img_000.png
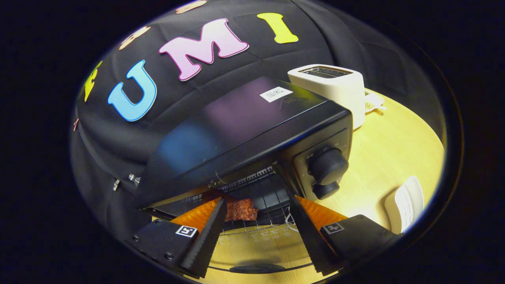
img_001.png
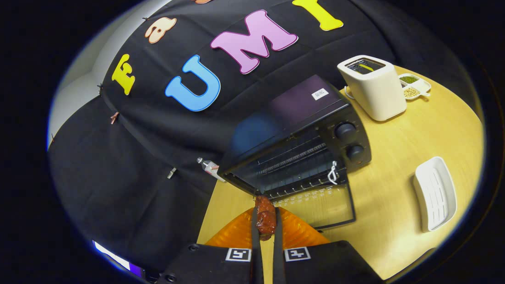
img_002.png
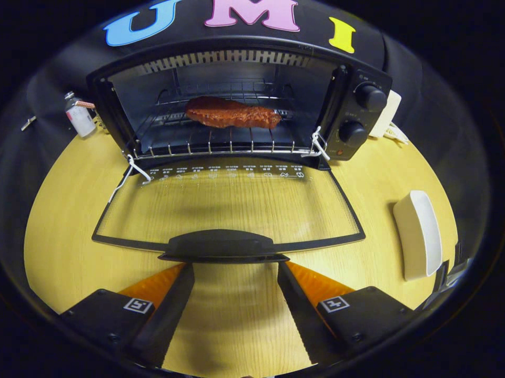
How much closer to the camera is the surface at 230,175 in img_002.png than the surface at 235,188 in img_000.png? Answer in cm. 6.4 cm.
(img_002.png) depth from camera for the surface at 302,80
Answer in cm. 19.3 cm.
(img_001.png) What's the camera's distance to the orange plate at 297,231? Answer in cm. 8.6 cm.
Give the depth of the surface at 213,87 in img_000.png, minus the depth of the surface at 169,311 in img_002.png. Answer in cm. 43.5 cm.
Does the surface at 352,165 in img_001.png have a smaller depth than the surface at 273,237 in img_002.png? No.
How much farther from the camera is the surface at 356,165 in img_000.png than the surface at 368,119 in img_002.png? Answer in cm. 3.6 cm.
